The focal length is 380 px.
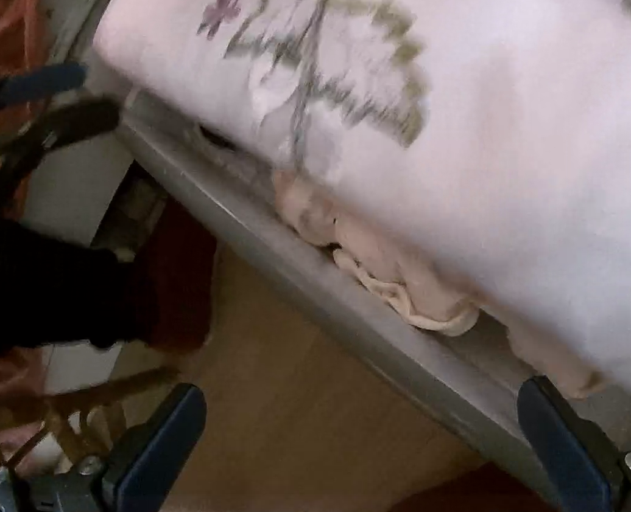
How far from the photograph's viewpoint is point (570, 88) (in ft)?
0.288

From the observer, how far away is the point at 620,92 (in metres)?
0.078

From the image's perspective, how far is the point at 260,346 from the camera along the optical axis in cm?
48.9

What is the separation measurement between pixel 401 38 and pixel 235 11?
96 millimetres

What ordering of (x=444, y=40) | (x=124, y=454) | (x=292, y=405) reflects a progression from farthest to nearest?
(x=292, y=405) → (x=444, y=40) → (x=124, y=454)

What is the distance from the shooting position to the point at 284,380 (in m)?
0.468

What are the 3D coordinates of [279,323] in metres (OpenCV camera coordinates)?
(-0.048, 0.087, 0.479)

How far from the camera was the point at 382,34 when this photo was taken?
0.397 ft

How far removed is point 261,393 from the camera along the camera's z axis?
0.482m

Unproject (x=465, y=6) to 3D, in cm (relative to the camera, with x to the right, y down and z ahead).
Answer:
(4.7, -8.6, 9.9)

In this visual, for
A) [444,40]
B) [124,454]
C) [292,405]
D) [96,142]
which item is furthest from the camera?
[292,405]

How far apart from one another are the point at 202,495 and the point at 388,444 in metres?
0.359

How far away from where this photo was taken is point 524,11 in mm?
88

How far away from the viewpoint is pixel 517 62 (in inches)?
3.77

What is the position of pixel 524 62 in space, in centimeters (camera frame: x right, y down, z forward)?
(6.4, -6.4, 9.4)

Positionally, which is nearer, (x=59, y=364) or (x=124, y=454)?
(x=124, y=454)

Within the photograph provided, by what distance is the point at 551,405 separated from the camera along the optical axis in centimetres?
8.1

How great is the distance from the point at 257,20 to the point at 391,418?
0.404 meters

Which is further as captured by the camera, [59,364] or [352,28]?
[59,364]

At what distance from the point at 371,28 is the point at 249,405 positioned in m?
0.485

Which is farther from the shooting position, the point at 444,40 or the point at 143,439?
the point at 444,40

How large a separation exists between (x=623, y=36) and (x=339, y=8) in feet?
0.348
